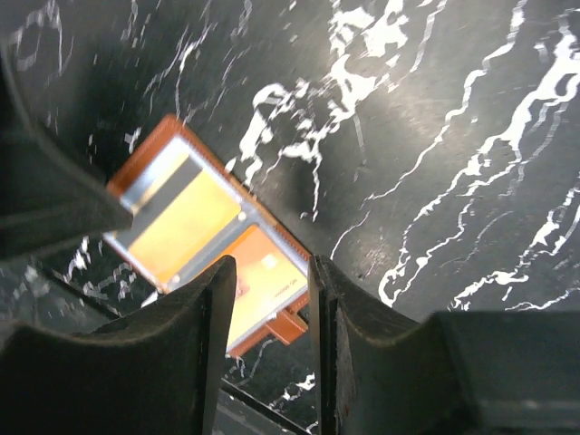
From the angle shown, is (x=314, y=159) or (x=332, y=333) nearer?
(x=332, y=333)

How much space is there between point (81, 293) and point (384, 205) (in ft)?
0.807

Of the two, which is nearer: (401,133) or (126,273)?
(401,133)

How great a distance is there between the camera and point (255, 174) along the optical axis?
239 mm

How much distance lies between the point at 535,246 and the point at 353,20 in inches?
7.28

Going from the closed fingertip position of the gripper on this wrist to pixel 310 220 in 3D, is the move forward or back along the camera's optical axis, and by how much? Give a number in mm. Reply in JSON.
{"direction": "forward", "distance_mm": 95}

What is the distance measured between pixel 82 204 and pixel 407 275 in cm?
20.7

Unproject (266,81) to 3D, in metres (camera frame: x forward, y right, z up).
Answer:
(0.221, -0.015, 0.087)

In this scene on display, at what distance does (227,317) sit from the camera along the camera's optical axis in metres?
0.131

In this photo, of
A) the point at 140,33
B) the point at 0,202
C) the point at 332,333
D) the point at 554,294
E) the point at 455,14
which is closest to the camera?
the point at 332,333

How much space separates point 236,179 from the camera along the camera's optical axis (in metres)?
0.241

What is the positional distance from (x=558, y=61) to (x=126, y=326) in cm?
25.2

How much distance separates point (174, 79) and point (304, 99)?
84mm

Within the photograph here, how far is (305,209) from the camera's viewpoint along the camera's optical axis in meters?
0.242

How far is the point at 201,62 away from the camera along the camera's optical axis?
0.221 m

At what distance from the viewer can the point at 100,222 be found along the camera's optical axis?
20.3 cm

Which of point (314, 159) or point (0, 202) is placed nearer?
point (0, 202)

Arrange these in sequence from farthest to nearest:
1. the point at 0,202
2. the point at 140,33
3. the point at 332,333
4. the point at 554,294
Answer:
the point at 554,294, the point at 140,33, the point at 0,202, the point at 332,333

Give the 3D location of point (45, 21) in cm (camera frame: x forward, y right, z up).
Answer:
(22.4, -15.5, 12.7)

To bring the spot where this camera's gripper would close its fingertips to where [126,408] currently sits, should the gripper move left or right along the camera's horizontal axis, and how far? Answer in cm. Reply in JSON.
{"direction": "left", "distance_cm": 1.7}

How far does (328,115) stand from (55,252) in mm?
230

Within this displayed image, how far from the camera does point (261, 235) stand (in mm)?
238

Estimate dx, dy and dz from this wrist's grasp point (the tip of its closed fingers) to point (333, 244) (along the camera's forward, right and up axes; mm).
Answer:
(98, 38, 1)

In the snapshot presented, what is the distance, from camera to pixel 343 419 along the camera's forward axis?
0.260 ft

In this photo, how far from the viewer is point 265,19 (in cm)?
21.1

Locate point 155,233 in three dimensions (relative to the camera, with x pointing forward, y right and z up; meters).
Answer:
(0.248, -0.094, -0.009)

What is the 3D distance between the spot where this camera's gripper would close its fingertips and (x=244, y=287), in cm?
10.6
